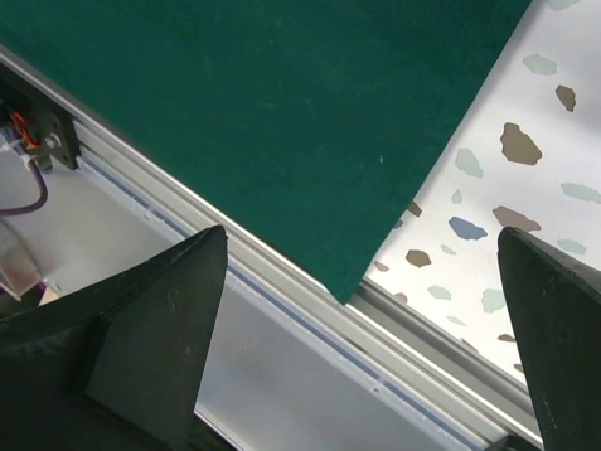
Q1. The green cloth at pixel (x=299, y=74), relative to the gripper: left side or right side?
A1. Left

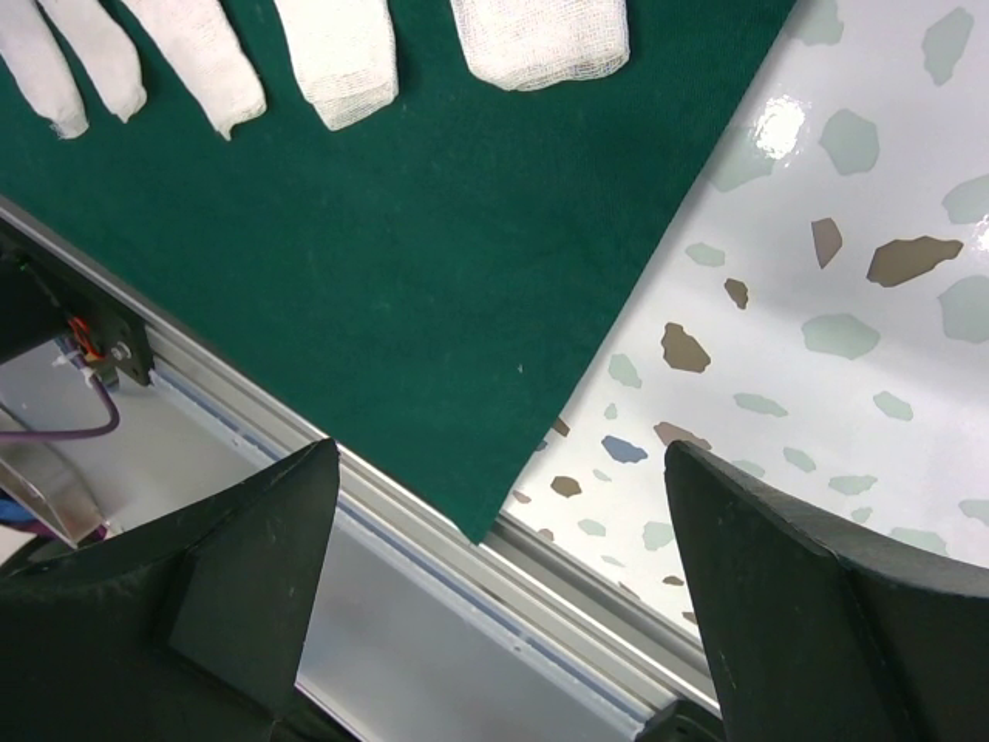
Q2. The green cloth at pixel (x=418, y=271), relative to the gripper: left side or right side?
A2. Left

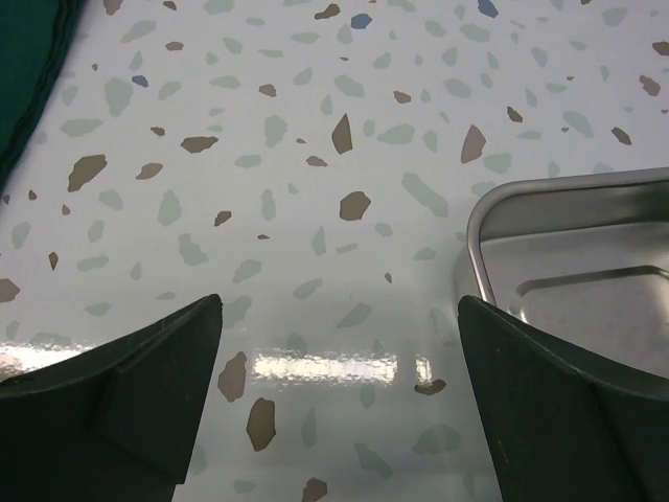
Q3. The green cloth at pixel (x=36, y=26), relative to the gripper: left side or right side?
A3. Left

